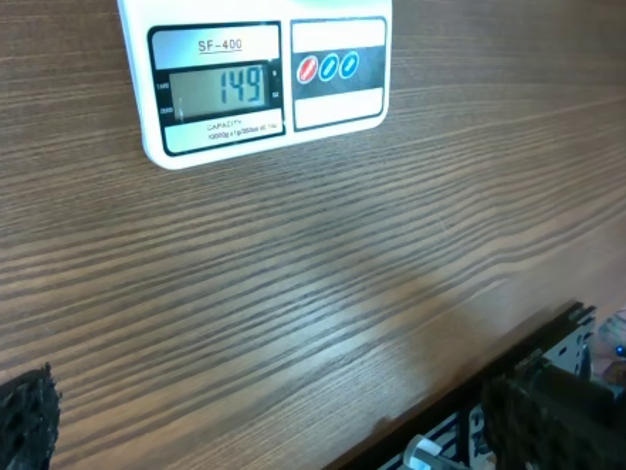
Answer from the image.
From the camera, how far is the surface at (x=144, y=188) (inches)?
8.5 inches
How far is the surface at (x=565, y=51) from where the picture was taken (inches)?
16.7 inches
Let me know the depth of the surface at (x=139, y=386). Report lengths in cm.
23.5 centimetres
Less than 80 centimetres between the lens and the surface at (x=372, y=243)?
Yes
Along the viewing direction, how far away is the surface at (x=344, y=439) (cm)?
34.5 centimetres
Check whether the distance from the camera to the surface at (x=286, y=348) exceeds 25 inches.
No
